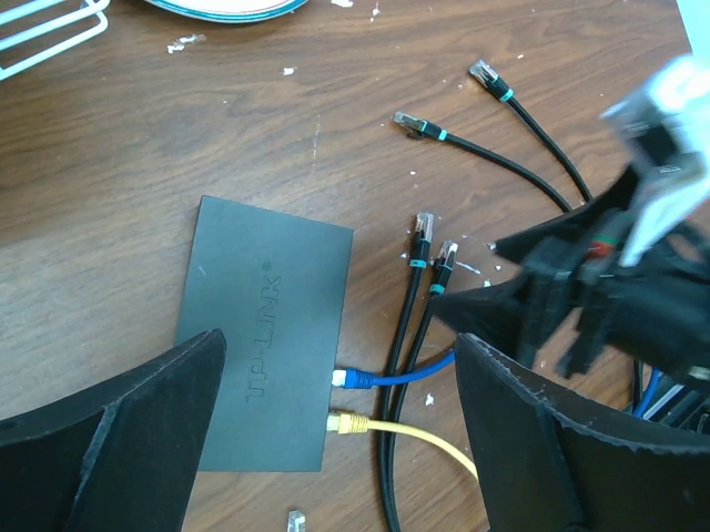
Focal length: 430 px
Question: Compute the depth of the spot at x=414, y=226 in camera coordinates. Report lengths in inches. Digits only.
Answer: 13.5

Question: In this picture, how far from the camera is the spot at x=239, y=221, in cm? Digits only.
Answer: 26.3

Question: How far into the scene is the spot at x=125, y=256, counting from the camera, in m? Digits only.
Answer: 0.259

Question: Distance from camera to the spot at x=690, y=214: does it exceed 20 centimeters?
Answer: yes

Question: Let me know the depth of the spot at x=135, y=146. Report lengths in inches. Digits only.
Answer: 10.5

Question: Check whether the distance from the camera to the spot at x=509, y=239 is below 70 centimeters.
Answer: yes

